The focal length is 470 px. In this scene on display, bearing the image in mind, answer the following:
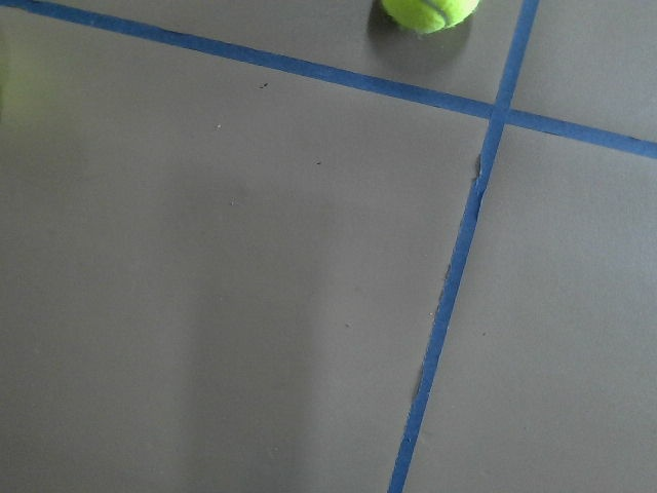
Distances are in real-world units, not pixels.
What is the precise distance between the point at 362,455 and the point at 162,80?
30.2 cm

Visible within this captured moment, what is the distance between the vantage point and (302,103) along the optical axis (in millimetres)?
326

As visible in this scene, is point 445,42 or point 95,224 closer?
point 445,42

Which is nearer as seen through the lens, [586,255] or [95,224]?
[586,255]

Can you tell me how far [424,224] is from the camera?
0.327 metres

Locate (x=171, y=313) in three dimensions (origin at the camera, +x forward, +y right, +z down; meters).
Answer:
(0.345, -0.115, 0.050)

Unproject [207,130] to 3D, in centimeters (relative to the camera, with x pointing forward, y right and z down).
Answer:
(33.2, -8.5, -8.0)

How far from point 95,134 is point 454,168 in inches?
9.97

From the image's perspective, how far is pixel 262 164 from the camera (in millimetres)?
332

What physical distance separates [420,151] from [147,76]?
197 millimetres

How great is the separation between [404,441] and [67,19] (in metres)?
0.384

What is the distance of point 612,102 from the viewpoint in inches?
12.27

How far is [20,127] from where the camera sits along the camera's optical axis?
34.2 cm

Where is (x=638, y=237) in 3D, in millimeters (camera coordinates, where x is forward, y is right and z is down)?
(318, 207, -5)

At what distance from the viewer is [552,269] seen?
1.062ft

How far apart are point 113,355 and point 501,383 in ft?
0.922

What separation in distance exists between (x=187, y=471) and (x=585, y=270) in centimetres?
32.0

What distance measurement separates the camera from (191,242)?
34.0 cm

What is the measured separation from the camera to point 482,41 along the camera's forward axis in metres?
0.315

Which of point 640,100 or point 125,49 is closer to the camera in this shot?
point 640,100

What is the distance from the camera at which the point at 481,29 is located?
0.314m
